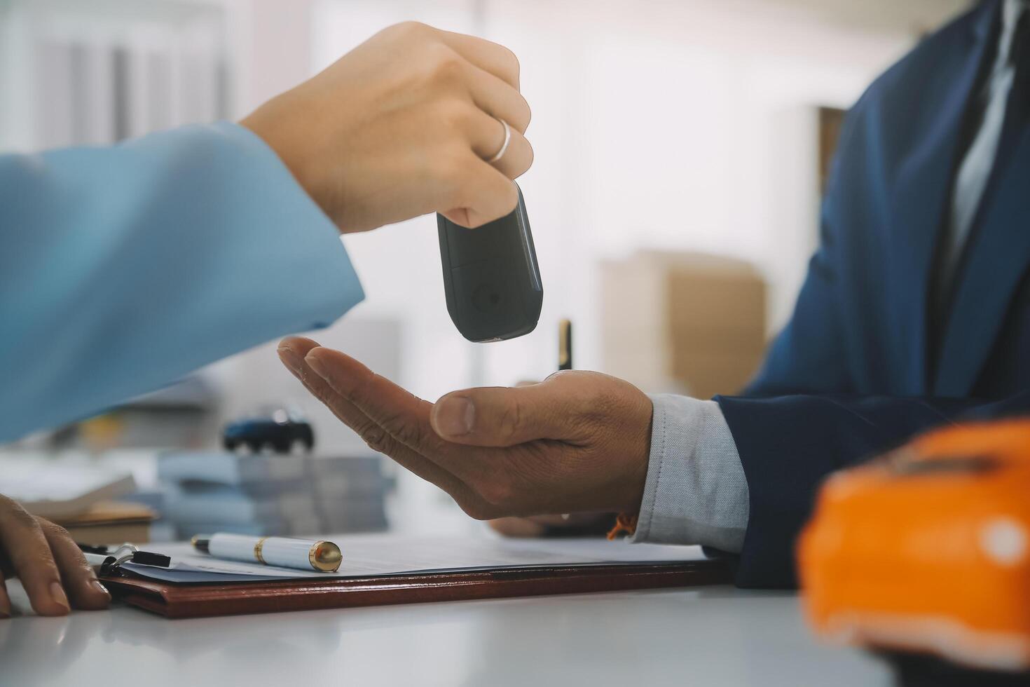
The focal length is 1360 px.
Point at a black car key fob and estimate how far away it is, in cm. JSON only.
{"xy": [490, 277], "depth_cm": 68.4}
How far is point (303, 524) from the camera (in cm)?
91.9
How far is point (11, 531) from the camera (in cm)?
59.0
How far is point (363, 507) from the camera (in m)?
0.97
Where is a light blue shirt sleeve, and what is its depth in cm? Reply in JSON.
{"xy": [692, 478], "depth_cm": 64.0}
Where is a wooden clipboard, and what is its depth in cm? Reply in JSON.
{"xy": [405, 585], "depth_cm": 58.2}
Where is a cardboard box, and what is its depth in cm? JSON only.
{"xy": [682, 322], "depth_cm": 221.2}
